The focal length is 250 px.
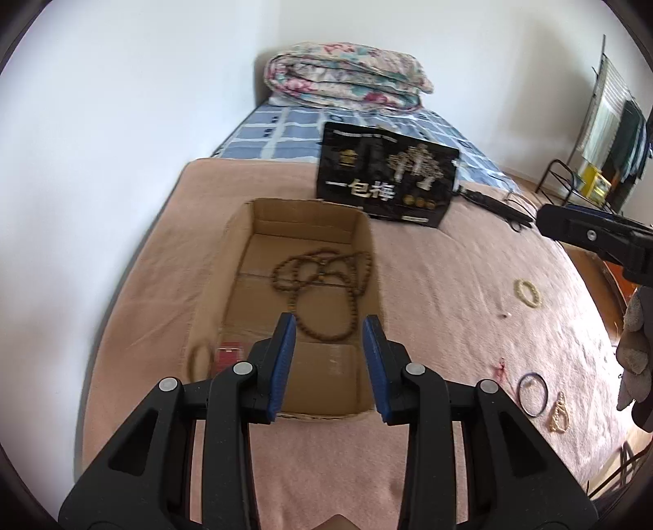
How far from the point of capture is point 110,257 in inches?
10.43

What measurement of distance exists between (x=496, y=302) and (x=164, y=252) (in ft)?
1.704

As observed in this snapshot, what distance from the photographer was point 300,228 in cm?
36.0

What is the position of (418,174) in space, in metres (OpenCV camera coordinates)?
(0.151, -0.137, 0.382)

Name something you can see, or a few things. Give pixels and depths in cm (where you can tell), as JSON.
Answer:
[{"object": "cream bead bracelet", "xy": [527, 292]}, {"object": "black bangle", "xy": [531, 389]}, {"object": "cardboard box", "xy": [235, 241], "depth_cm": 30.6}, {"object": "pink blanket", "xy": [441, 294], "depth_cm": 33.1}, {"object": "blue checked sheet", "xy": [282, 131], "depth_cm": 73.3}]

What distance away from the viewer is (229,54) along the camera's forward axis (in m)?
0.527

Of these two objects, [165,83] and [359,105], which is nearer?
[165,83]

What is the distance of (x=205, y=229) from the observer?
36.8cm

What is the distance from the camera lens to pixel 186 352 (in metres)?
0.181

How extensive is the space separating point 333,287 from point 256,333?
0.365 ft

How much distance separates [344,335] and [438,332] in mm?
123

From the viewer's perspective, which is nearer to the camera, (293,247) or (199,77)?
(293,247)

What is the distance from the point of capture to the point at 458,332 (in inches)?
11.34

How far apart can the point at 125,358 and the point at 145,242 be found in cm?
20.7

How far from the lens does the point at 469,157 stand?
2.635ft

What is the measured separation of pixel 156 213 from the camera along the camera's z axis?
0.383 m

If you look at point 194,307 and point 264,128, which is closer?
point 194,307

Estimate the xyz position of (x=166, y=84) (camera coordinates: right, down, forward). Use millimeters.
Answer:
(-298, -321, 312)
